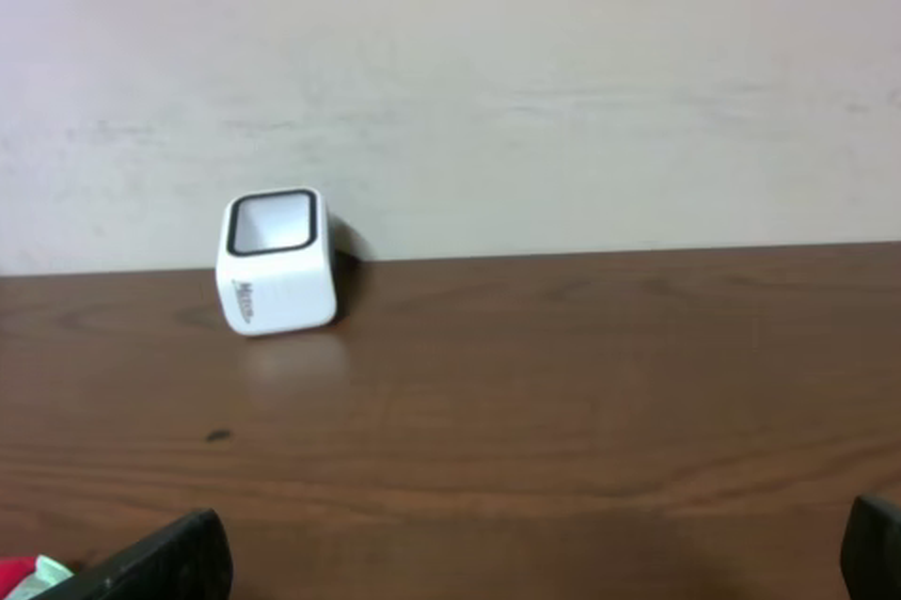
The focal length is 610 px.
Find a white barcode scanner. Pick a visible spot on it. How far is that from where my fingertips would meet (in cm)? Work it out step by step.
Where the fingertips would meet: pixel (523, 560), depth ~ 9.5 cm
White barcode scanner: pixel (277, 251), depth ~ 48.1 cm
Ahead = object depth - fingertip depth = 48.1 - 9.5 = 38.6 cm
Right of the fingertips ~ -19.5 cm
Down from the fingertips ~ -10.2 cm
Straight-line distance = sqrt(ahead**2 + right**2 + down**2) = sqrt(38.6**2 + (-19.5)**2 + (-10.2)**2) = 44.4 cm
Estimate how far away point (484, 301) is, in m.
0.52
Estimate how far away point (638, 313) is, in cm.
49.1
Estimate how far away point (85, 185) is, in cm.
58.5
